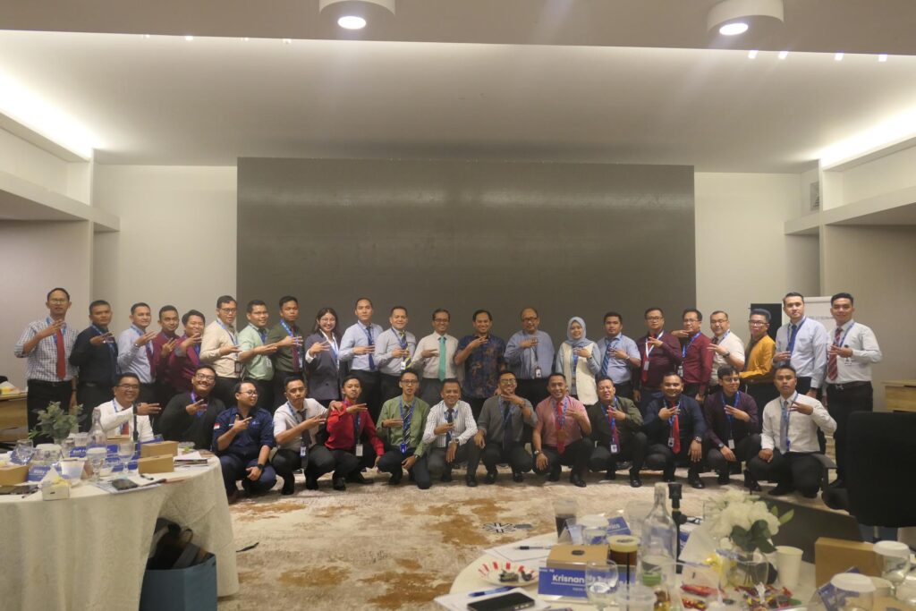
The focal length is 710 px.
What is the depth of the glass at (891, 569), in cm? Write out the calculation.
Endpoints: (895, 540), (895, 592)
Physical size ≈ 13.3 cm
Size in pixels = 592 − 540 = 52 px
Depth = focal length × physical size ÷ size in pixels = 710 × 13.3 ÷ 52 = 181.6 cm
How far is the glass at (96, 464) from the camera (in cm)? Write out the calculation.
Endpoints: (97, 446), (94, 478)
Physical size ≈ 15.1 cm
Size in pixels = √((97 − 94)² + (478 − 446)²) = 32 px
Depth = focal length × physical size ÷ size in pixels = 710 × 15.1 ÷ 32 = 335.0 cm
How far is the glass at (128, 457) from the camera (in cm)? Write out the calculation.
Endpoints: (126, 437), (126, 473)
Physical size ≈ 17.8 cm
Size in pixels = 473 − 437 = 36 px
Depth = focal length × physical size ÷ size in pixels = 710 × 17.8 ÷ 36 = 351.1 cm
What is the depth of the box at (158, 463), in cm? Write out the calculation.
Endpoints: (137, 467), (174, 463)
Physical size ≈ 19.0 cm
Size in pixels = √((174 − 137)² + (467 − 463)²) = 37 px
Depth = focal length × physical size ÷ size in pixels = 710 × 19.0 ÷ 37 = 364.6 cm
